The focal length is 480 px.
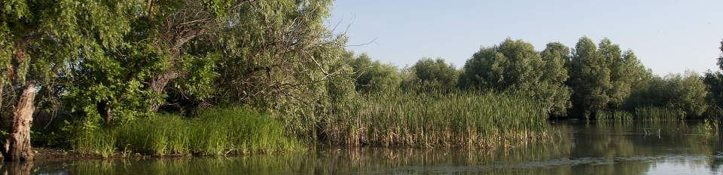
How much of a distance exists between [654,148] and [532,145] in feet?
9.47

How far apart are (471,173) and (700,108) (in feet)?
117

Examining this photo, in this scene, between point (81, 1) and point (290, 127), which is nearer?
point (81, 1)

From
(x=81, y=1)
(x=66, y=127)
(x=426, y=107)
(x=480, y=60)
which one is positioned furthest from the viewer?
(x=480, y=60)

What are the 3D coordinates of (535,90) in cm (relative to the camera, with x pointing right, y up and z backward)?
(1225, -19, -3406)

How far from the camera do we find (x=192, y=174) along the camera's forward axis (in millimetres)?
7801

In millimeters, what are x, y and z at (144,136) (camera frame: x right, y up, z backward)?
(-4485, -1022, -10039)

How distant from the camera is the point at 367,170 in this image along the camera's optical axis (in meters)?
8.62

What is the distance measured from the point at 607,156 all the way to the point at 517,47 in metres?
27.8

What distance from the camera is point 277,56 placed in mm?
12727

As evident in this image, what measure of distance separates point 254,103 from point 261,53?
131 cm

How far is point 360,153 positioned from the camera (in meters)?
11.5

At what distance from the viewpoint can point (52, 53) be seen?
832 cm

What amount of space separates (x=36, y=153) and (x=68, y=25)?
342 centimetres

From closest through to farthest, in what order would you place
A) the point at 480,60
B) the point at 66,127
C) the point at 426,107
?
the point at 66,127 → the point at 426,107 → the point at 480,60

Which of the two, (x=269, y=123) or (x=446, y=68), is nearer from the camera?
(x=269, y=123)

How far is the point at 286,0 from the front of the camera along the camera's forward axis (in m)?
13.6

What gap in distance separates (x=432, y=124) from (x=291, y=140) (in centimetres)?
369

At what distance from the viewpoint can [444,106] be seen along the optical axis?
12820 mm

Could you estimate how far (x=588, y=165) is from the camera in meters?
9.19

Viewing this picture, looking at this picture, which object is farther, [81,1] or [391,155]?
[391,155]

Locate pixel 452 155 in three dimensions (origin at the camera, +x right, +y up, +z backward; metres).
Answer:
(2.01, -1.51, -10.75)

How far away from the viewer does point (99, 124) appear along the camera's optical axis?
9781 mm
